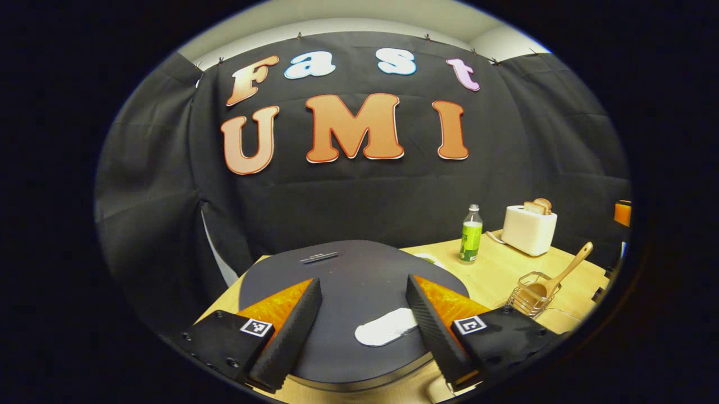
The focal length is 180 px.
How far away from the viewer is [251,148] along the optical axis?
630 mm

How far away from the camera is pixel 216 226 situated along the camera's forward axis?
72.2 centimetres

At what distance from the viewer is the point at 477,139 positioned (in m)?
0.605

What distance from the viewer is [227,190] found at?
732 mm

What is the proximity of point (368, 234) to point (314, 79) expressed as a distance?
76.5 centimetres

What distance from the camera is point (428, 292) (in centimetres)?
11.0

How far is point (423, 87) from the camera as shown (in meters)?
0.552

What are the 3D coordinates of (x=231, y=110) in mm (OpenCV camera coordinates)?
(-595, -514, 579)

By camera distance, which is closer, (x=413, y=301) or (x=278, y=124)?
(x=413, y=301)

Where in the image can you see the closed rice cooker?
(353,281)

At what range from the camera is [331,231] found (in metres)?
0.688

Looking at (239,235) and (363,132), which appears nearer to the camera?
(363,132)

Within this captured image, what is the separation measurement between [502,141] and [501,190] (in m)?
0.276

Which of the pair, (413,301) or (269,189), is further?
(269,189)

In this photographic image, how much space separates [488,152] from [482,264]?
549 millimetres

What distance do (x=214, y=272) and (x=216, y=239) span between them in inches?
8.55

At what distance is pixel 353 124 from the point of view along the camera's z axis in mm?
596

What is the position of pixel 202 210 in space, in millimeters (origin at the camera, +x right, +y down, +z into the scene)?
(-798, 28, 672)
